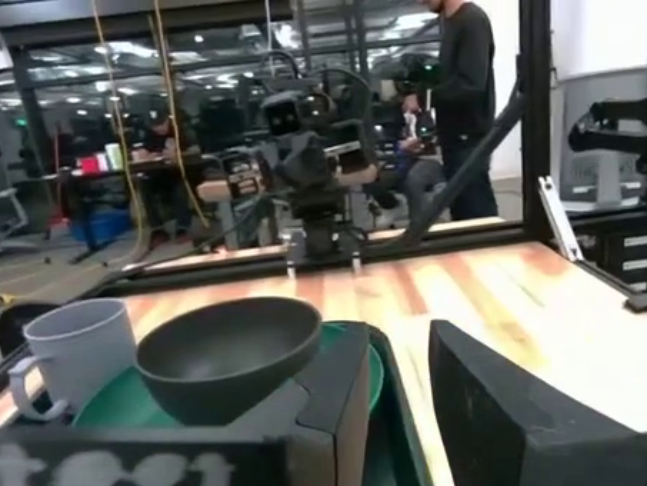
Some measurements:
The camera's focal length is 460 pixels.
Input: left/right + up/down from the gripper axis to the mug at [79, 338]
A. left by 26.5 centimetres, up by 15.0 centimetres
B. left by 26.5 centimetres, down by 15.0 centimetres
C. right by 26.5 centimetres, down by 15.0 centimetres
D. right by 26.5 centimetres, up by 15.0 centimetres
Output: B.
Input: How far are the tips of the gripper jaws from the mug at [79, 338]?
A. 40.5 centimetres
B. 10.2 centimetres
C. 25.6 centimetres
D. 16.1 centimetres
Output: A.
